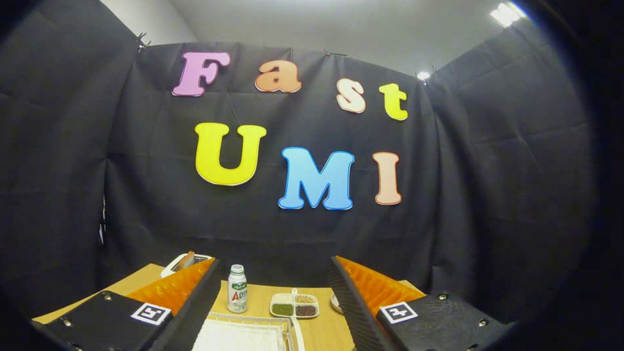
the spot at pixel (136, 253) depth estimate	26 inches
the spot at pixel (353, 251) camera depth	37 inches
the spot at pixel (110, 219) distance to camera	25 inches
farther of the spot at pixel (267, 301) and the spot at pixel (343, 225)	the spot at pixel (343, 225)
